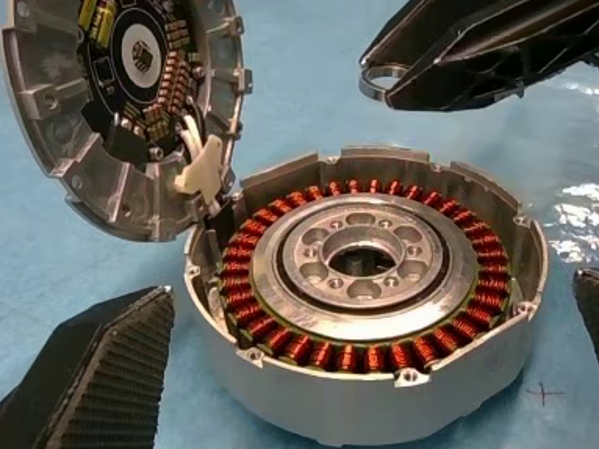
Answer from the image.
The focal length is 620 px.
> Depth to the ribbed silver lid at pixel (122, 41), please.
0.148 metres.
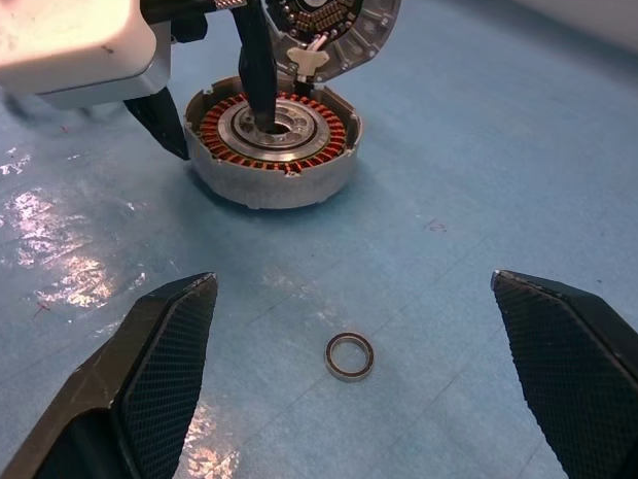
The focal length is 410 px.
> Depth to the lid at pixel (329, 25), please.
0.243 metres.
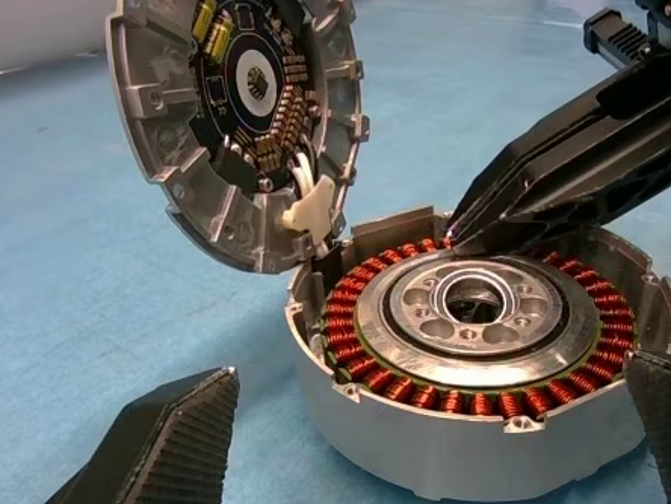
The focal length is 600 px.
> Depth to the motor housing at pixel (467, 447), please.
0.111 metres.
